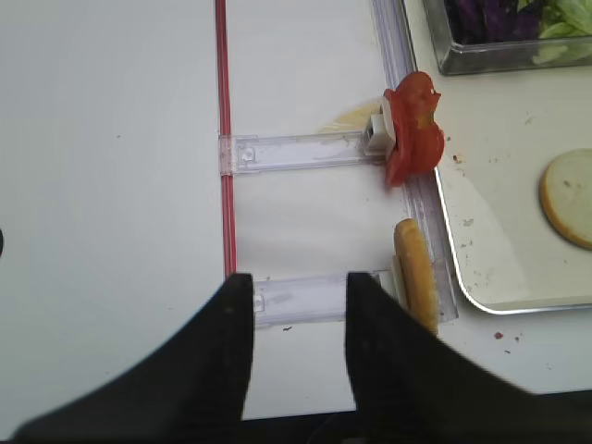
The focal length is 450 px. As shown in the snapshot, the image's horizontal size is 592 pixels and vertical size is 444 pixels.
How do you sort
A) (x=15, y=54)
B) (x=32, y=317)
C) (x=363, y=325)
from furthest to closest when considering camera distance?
(x=15, y=54), (x=32, y=317), (x=363, y=325)

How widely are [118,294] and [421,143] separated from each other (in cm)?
28.0

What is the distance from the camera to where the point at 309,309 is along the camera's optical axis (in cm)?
37.5

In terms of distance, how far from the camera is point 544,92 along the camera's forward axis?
44.2 centimetres

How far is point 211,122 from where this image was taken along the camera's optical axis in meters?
0.431

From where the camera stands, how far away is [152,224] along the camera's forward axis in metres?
0.398

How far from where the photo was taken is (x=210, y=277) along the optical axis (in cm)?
38.3

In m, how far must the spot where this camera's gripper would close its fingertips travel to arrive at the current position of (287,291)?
0.263

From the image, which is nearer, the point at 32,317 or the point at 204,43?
the point at 32,317

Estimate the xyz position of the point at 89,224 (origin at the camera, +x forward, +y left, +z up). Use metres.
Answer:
(0.397, 0.181, -0.021)

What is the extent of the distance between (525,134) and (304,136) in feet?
0.678

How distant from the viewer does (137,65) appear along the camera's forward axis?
17.77 inches

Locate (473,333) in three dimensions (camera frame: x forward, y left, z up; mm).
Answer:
(370, -143, -108)

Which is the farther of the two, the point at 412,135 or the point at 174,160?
the point at 174,160

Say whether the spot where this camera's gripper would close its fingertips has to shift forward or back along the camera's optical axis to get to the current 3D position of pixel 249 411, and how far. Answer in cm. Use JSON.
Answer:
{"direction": "forward", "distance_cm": 22.9}

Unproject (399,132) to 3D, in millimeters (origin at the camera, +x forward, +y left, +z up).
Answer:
(377, -85, 56)

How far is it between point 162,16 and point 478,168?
0.349m

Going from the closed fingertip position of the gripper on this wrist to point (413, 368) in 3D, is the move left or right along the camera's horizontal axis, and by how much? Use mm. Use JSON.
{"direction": "right", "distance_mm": 17}

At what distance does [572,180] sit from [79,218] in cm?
43.2

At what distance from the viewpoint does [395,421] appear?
7.1cm

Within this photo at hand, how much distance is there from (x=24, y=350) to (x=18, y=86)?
24.8cm

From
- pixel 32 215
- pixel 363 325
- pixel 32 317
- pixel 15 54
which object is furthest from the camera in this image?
pixel 15 54

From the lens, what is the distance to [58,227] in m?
0.396

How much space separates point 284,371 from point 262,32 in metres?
0.326

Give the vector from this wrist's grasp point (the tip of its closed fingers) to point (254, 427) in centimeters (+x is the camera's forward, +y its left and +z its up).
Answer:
(22.6, 3.3, -14.5)

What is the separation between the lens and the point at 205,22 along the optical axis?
0.469 m
